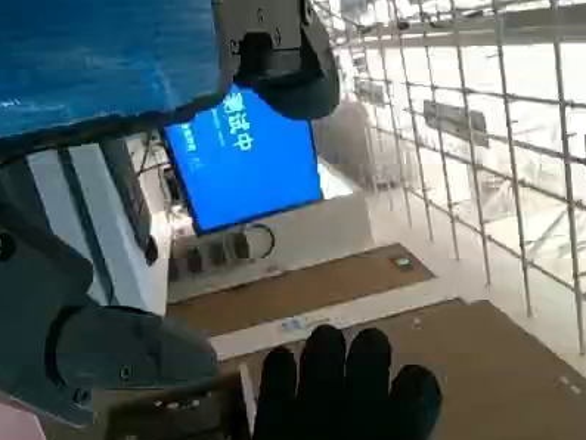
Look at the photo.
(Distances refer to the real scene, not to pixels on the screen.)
The estimated distance from pixel [566, 328] to pixel [226, 434] is 2.1 metres.
Checking pixel [558, 272] against pixel [349, 53], the one with less depth is pixel [558, 272].
Pixel [566, 328] sits 3.6 metres from the camera.
Of pixel [185, 393] and pixel [385, 96], the more remote from the camera is pixel [385, 96].
The range from the camera to pixel [226, 434] is 3.0 metres.
As far as I can tell, pixel [399, 185] is 5.1 metres from the camera.
The actual distance between pixel [349, 53] and pixel [399, 185] is close to 1.2 metres.
